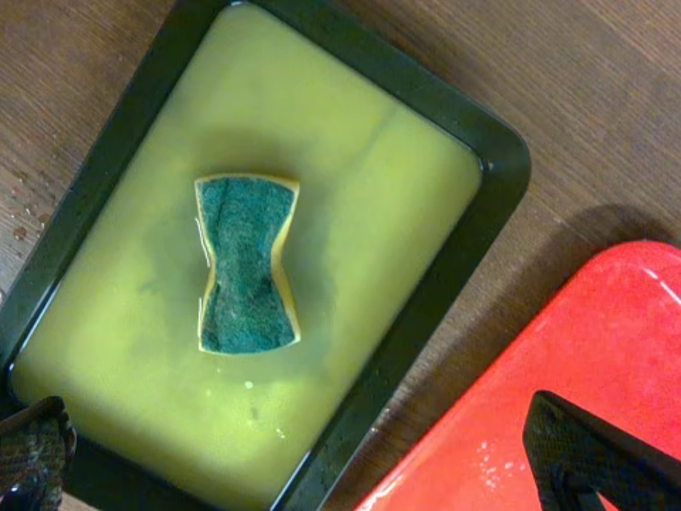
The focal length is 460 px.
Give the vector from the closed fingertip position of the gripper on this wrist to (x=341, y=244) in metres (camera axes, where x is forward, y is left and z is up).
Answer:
(0.169, -0.009, 0.040)

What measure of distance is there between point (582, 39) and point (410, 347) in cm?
20.3

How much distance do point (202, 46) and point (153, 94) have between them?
39mm

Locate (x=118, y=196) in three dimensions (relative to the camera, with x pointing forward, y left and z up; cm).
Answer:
(24.1, 12.1, 3.2)

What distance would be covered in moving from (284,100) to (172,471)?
22.4 centimetres

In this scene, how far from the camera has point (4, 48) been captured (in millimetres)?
230

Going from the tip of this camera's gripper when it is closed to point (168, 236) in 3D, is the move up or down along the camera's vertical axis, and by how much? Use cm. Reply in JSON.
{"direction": "up", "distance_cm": 4.5}

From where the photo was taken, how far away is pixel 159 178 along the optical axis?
0.801 ft

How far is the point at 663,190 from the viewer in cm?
29.3

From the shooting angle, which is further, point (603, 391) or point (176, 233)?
point (603, 391)

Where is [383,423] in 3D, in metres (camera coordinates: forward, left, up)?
(0.282, -0.026, -0.102)

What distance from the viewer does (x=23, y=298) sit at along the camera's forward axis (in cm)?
21.6

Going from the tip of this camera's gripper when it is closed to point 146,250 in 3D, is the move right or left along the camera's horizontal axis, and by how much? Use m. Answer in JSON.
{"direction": "left", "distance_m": 0.099}

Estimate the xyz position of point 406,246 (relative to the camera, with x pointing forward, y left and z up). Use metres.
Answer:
(0.270, -0.037, 0.005)

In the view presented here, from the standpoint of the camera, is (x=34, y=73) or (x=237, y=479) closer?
(x=34, y=73)

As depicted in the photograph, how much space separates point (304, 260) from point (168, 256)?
0.250 ft

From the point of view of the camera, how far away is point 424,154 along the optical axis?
0.870 ft

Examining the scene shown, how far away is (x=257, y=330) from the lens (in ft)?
0.762

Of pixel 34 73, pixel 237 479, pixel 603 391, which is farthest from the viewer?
pixel 603 391

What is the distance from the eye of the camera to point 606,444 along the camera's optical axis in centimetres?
7.5

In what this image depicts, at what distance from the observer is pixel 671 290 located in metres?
0.297

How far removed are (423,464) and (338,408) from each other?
0.219 feet

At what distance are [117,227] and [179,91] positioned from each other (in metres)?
0.081

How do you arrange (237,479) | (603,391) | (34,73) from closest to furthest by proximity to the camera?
(34,73) < (237,479) < (603,391)

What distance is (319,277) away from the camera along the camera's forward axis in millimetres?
264

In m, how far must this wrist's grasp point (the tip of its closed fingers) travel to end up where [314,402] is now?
0.184

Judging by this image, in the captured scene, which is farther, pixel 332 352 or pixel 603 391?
pixel 603 391
